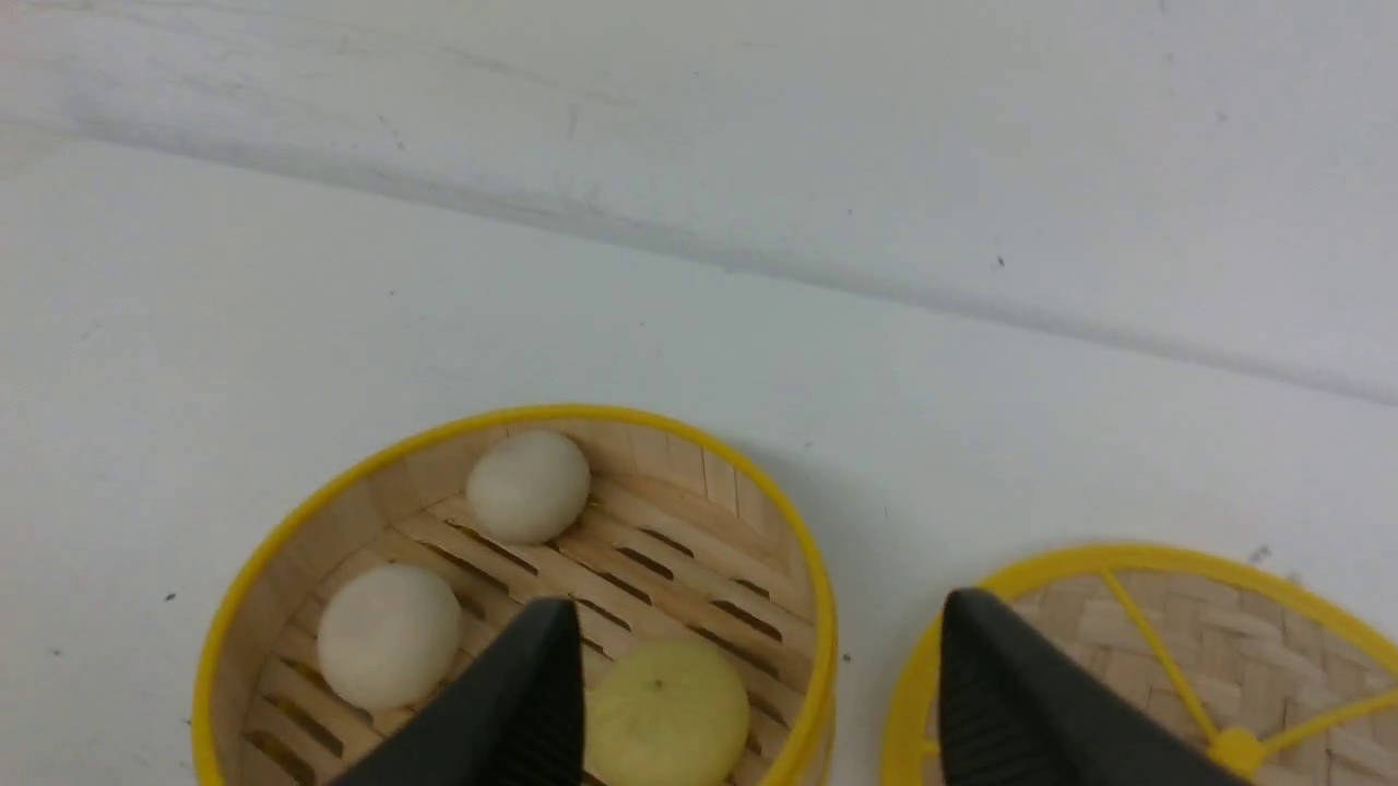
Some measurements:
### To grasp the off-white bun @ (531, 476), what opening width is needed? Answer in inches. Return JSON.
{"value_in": 2.0}

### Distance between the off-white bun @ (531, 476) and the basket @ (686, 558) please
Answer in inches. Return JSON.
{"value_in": 2.9}

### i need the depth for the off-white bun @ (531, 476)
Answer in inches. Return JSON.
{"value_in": 16.1}

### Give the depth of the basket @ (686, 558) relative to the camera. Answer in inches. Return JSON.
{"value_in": 16.6}

